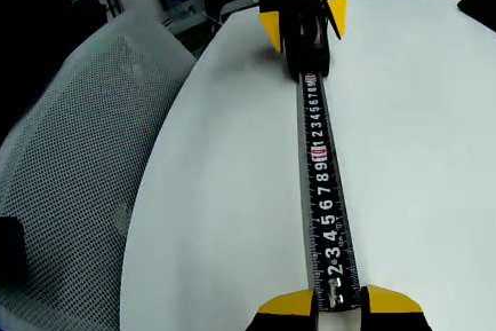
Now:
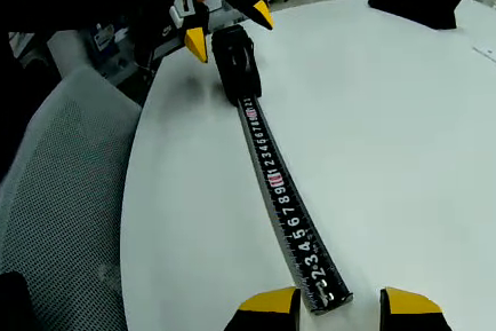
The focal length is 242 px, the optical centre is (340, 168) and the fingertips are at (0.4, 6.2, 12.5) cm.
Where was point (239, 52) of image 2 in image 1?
[310, 21]
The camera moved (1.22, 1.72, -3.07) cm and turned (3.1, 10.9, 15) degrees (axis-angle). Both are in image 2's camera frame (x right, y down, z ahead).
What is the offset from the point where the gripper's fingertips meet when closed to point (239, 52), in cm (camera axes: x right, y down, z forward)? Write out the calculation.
Match in image 1: (310, 21)
Lens distortion: too large to triangulate
Depth ≈ 24.3 cm
Right of the camera ≈ -11.8 cm
Down from the camera ≈ -13.6 cm
From the fingertips = (right, down, depth) − fingertips = (-11.8, -13.6, 24.3) − (0.4, 6.2, 12.5) = (-12.2, -19.8, 11.8) cm
Between the fingers? no
